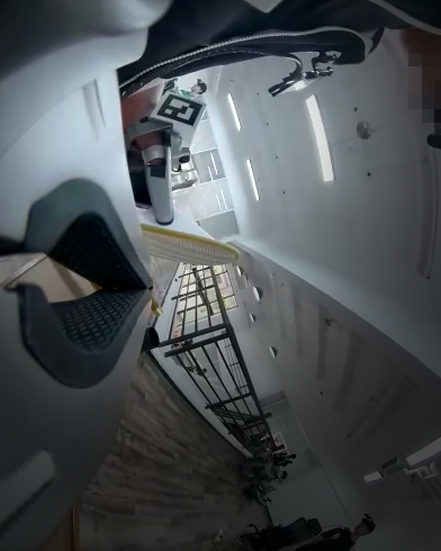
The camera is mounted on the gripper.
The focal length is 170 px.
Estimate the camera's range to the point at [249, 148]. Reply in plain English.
5.05 m, roughly.

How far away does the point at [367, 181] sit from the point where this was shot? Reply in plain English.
Maybe 1.88 m.

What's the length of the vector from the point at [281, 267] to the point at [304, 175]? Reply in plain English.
About 2.42 m apart.

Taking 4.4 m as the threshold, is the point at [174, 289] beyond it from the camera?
No

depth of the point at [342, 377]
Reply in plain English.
Depth: 3.52 m.

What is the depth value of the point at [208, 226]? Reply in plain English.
5.84 m from the camera.

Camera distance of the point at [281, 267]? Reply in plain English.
I'd estimate 2.79 m.

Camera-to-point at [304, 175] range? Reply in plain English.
Somewhere near 3.37 m.

